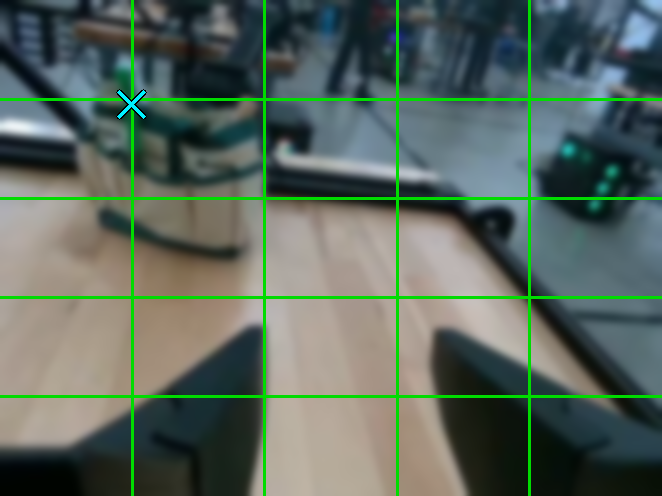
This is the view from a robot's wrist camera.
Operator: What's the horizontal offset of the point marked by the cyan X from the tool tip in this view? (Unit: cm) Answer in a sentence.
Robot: Relative to the jaws, the side-to-side position of the point marked by the cyan X is 16.8 centimeters to the left.
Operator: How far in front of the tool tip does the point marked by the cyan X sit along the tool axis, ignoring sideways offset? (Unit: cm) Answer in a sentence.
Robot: Depth-wise, along the approach, the point marked by the cyan X lies in front of the fingers by 35.2 centimeters.
